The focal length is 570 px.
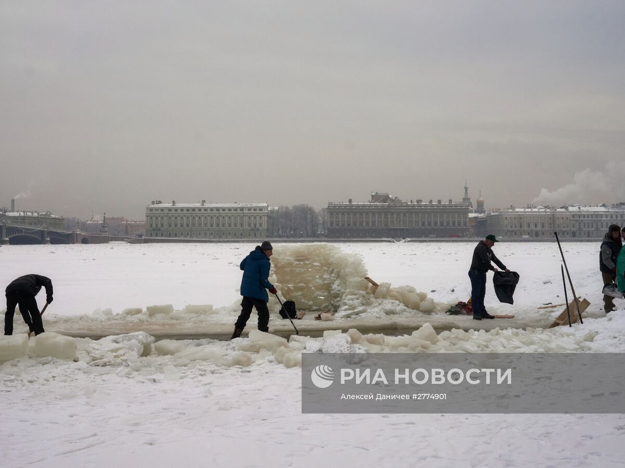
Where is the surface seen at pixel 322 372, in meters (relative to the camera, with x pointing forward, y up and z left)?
(6.40, -1.55, -0.11)

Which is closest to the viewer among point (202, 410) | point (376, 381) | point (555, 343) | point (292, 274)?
point (202, 410)

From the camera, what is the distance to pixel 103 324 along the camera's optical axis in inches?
393

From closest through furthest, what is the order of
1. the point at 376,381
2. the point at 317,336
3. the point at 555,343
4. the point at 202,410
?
the point at 202,410 < the point at 376,381 < the point at 555,343 < the point at 317,336

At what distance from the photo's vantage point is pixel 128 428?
4.71 metres

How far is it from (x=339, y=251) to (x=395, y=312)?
2.52 metres

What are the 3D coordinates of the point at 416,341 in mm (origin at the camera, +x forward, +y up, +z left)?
(7327, -1379, -1327)

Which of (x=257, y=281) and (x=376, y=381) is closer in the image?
(x=376, y=381)

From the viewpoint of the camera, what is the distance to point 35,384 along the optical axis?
608 centimetres

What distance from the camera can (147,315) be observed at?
10.8m

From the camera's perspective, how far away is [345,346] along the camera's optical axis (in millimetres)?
7067

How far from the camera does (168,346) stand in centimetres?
769

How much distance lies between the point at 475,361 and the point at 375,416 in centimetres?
221

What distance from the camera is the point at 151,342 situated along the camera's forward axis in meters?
7.92

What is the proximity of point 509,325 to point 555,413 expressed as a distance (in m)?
4.45

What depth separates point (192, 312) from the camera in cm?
1102

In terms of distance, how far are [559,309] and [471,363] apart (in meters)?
4.48

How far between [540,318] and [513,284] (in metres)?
0.72

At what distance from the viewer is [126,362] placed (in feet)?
22.8

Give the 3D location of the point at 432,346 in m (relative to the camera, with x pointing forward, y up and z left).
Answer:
(7.33, -1.44, -1.53)

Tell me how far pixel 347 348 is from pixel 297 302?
4.98 m

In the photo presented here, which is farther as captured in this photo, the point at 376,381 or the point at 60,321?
the point at 60,321

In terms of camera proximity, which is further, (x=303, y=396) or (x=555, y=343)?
(x=555, y=343)
